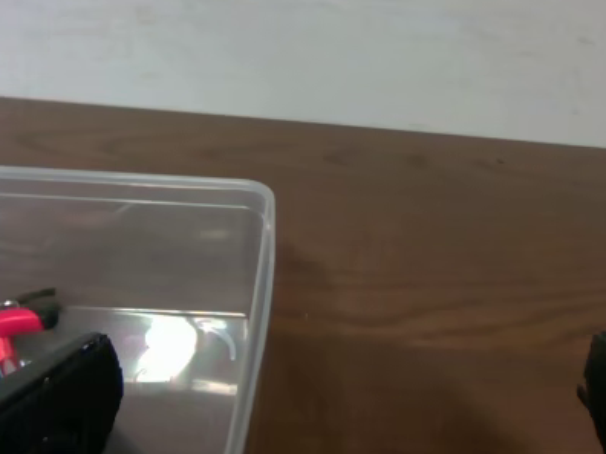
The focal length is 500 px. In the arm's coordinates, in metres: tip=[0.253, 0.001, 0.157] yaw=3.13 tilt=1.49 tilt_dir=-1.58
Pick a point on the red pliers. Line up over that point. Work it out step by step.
Red pliers: pixel (8, 323)
Spot straight below the gripper: below the image
Offset right in the image ~ -0.173 m
Offset up in the image ~ 0.128 m
Image right, in the arm's axes = (cos(yaw), sin(yaw)) = (cos(3.13), sin(3.13)) = (-1.000, 0.012)
Image up, in the arm's axes = (-sin(yaw), cos(yaw)) = (-0.012, -1.000)
Move = offset right * image right + offset up * image up = -0.173 * (-1.000, 0.012) + 0.128 * (-0.012, -1.000) = (0.171, -0.130) m
New position = tip + move = (0.253, 0.001) + (0.171, -0.130) = (0.424, -0.129) m
Length of the move = sqrt(0.171**2 + (-0.130)**2) = 0.215 m
Lined up before moving (within 0.02 m)? 0.215 >= 0.02, so no
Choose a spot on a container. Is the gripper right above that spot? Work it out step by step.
Container: pixel (152, 245)
Spot straight below the gripper: below the image
Offset right in the image ~ -0.111 m
Offset up in the image ~ 0.179 m
Image right, in the arm's axes = (cos(yaw), sin(yaw)) = (cos(3.13), sin(3.13)) = (-1.000, 0.012)
Image up, in the arm's axes = (-sin(yaw), cos(yaw)) = (-0.012, -1.000)
Move = offset right * image right + offset up * image up = -0.111 * (-1.000, 0.012) + 0.179 * (-0.012, -1.000) = (0.109, -0.180) m
New position = tip + move = (0.253, 0.001) + (0.109, -0.180) = (0.362, -0.179) m
Length of the move = sqrt(0.109**2 + (-0.180)**2) = 0.210 m
Lined up (within 0.02 m)? 0.210 >= 0.02, so no
